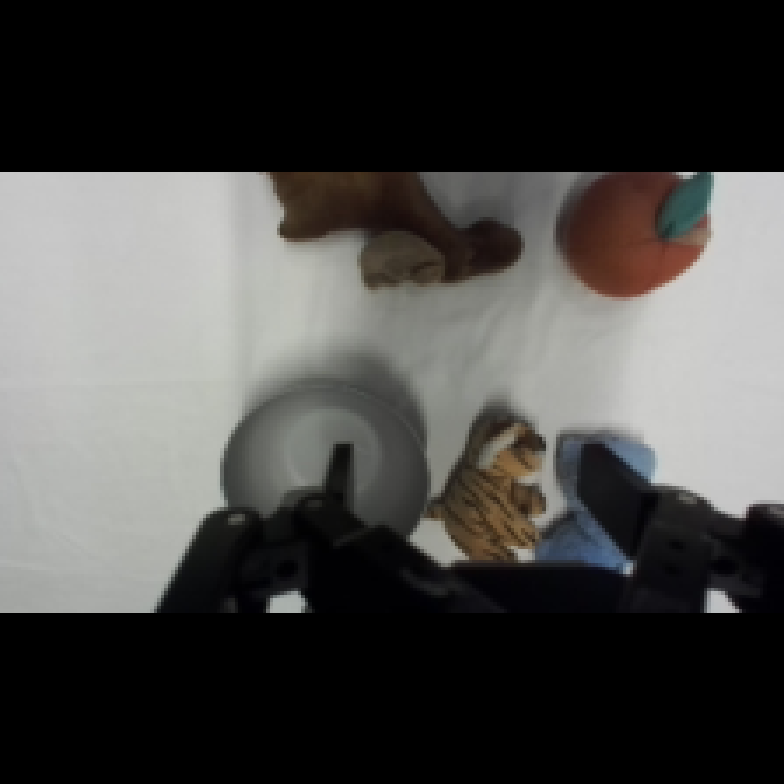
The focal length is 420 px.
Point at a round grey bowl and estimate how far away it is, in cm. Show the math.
Pixel: (288, 446)
Opposite edges: (231, 440), (425, 469)
Span in the image = sqrt((425 - 231)**2 + (469 - 440)**2) = 196 px
True span ~ 17.4 cm
Depth = focal length * true span / span in the image = 420 * 17.4 / 196 = 37.3 cm
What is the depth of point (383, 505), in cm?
41.0
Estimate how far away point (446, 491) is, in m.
0.399
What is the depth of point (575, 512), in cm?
42.1
